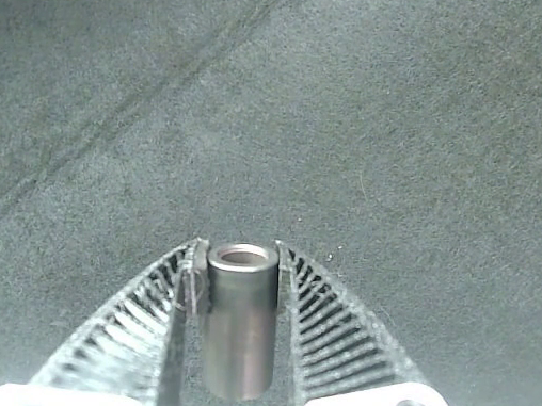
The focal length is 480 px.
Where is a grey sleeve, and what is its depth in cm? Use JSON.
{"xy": [239, 327], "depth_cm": 12.2}
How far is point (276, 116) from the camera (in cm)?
21.2
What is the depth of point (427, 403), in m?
0.077
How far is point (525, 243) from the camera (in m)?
0.184
